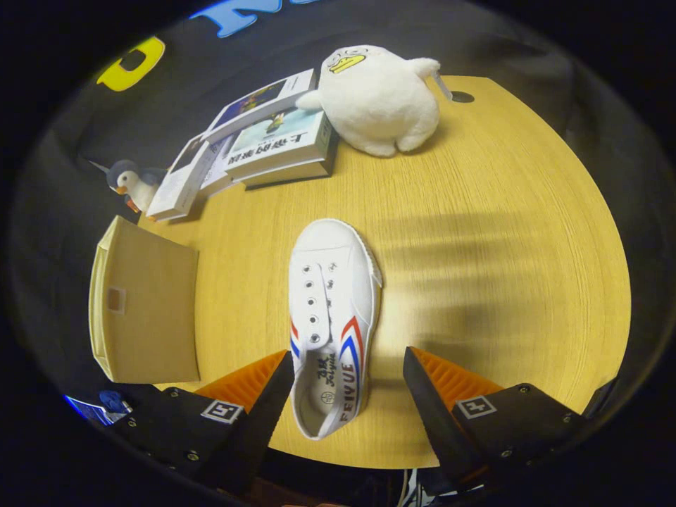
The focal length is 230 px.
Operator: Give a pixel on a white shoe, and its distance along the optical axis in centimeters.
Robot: (330, 317), 19.6 cm
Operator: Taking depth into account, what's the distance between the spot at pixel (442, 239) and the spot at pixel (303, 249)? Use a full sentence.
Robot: Measured in 3D, the distance from the spot at pixel (442, 239) to the spot at pixel (303, 249) is 14.5 cm.
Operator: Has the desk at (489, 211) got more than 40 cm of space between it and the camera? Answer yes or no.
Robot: No.
